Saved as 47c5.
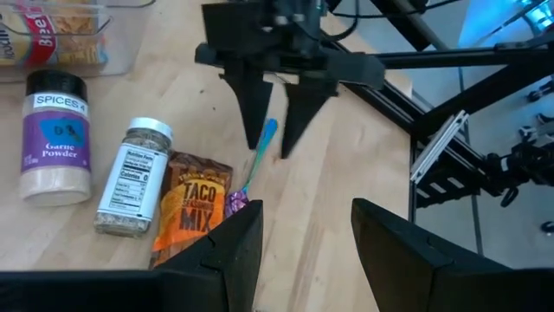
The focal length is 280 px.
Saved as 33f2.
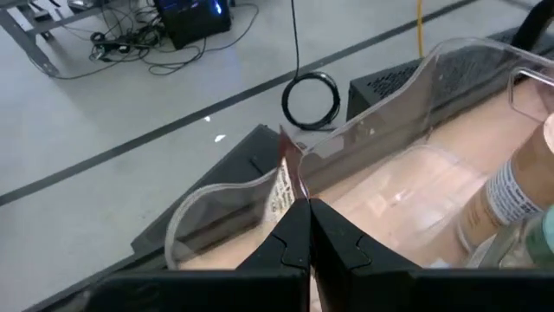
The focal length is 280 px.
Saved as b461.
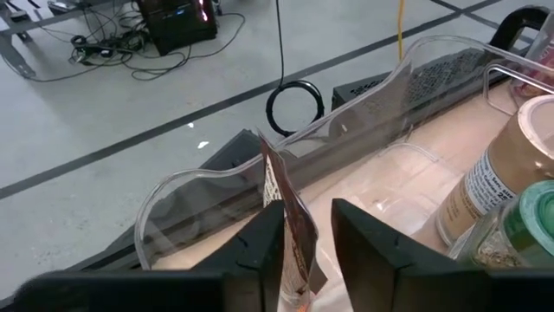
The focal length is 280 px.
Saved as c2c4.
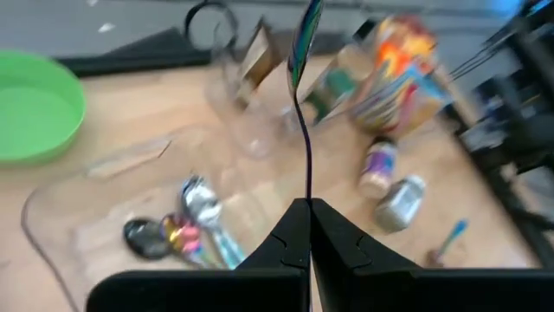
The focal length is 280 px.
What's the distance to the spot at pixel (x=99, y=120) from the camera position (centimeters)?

33.5 cm

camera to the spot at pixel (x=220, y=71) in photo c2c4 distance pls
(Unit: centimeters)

45.0 cm

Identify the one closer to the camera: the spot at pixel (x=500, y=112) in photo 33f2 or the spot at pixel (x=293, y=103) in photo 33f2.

The spot at pixel (x=500, y=112) in photo 33f2

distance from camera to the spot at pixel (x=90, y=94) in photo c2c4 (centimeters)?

34.2 cm

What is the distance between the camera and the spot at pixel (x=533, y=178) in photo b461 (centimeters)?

13.1 cm

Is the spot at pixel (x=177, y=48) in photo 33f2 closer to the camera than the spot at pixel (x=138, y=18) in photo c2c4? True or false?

False

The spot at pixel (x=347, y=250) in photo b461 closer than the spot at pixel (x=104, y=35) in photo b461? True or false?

True

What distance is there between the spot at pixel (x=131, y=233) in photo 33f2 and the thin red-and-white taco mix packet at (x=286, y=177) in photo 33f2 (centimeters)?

124.7 cm

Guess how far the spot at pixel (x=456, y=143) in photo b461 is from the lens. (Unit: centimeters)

28.0 cm

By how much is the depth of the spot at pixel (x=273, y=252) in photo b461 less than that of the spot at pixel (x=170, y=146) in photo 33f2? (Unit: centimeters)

135.6 cm

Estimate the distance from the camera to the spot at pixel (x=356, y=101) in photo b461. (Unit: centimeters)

22.1 cm

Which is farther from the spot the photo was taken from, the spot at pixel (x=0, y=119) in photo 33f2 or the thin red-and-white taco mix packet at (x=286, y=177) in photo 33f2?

The spot at pixel (x=0, y=119) in photo 33f2

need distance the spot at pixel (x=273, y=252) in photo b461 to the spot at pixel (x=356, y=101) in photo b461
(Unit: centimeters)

17.6 cm

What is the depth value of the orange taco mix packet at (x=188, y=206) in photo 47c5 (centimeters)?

27.7 cm

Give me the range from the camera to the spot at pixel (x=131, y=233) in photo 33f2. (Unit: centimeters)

115.9 cm

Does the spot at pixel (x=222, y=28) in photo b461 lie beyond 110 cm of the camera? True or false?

True

